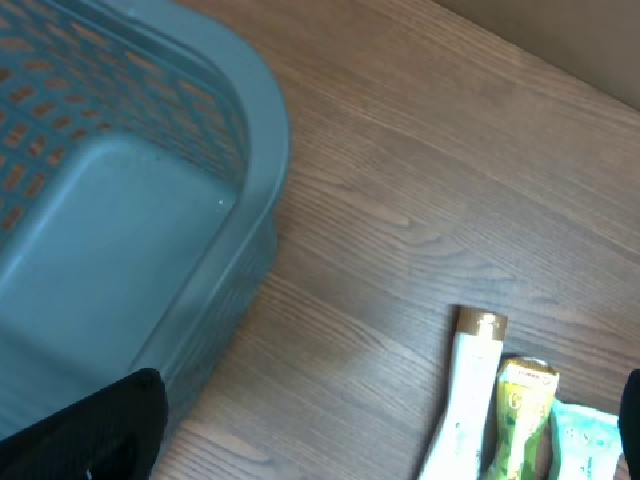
**Question:** So is the basket at <119, 198> left of the fingers, or right of them? Reply in plain English.
**Answer:** Left, as far as I can tell.

**Question:** What forward advance puts the fingertips level with the basket at <119, 198>? Reply in plain English.
**Answer:** About 337 millimeters, forward only.

